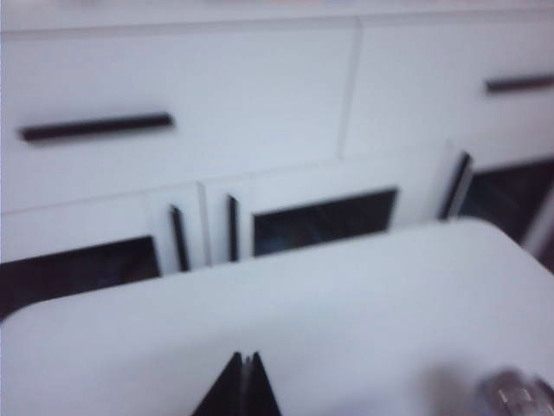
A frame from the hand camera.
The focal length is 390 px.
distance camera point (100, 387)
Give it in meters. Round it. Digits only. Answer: 0.41
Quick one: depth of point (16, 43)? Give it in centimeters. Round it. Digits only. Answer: 36
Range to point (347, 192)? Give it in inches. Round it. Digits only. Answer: 25
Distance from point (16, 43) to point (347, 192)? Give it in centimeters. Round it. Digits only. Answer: 45
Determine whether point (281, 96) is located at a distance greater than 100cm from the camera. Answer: No
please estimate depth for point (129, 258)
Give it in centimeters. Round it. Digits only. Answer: 55
